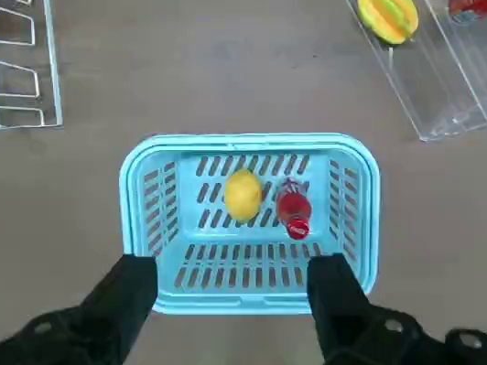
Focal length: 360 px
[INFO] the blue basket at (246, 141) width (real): 231 mm.
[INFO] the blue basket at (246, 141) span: 324 mm.
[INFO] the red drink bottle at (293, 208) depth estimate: 473 mm.
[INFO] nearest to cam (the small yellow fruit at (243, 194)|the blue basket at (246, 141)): The blue basket.
